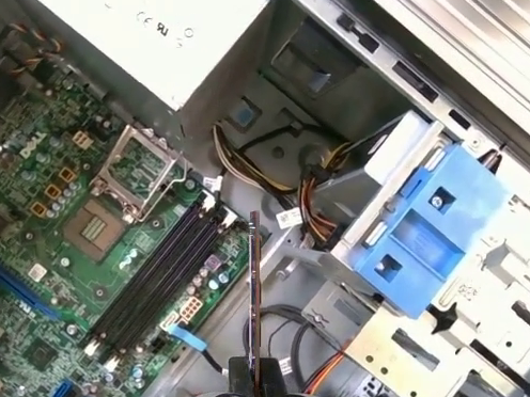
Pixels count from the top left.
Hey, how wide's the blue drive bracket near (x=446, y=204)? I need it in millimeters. 45 mm.
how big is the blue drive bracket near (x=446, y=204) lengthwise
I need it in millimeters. 82 mm.
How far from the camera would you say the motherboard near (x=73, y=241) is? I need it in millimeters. 351 mm.
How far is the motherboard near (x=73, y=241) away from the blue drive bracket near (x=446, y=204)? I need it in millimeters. 276 mm.
